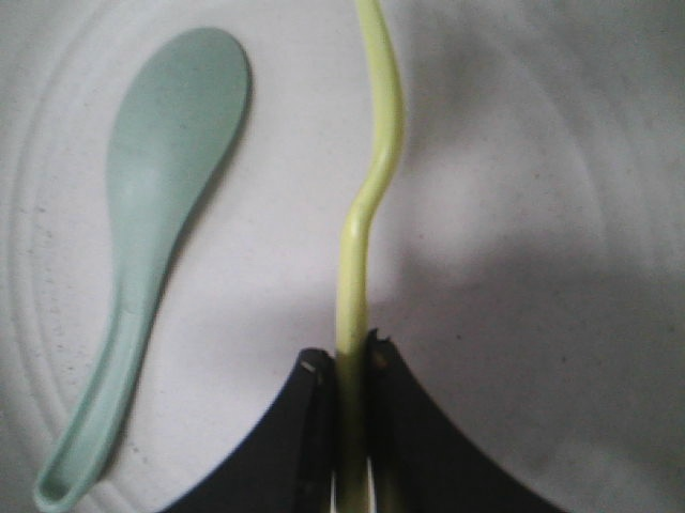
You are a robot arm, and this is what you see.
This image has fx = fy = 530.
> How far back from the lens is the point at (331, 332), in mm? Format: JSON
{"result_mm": 151}
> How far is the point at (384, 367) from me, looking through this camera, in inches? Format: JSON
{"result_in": 4.0}
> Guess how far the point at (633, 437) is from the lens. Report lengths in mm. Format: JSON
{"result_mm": 127}
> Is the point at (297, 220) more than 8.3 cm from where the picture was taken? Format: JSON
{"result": true}
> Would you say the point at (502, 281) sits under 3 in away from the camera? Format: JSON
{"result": false}
